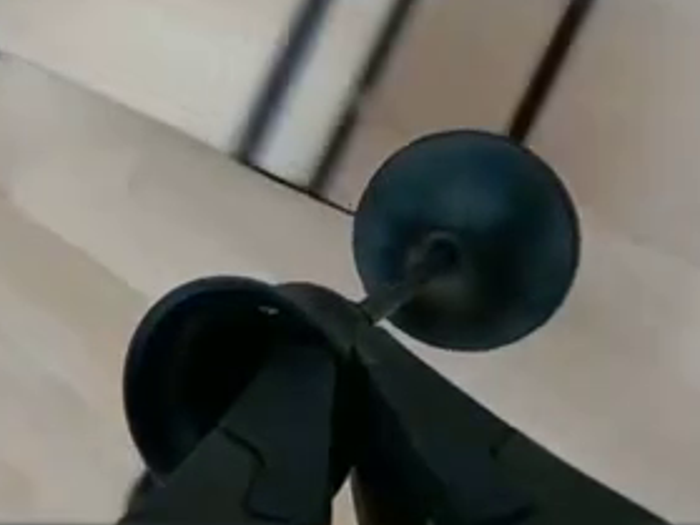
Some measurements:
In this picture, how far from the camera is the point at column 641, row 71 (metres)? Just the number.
0.378
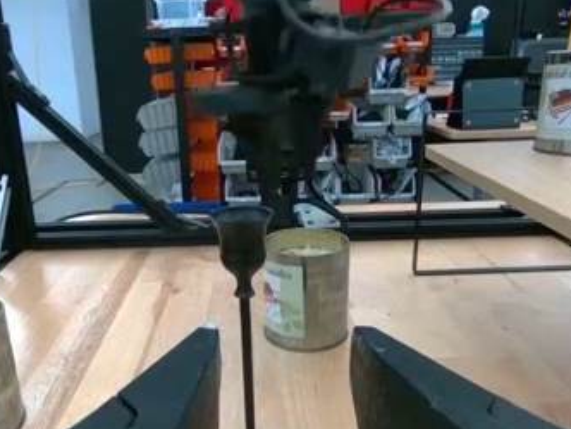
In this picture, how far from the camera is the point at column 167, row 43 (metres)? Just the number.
2.755
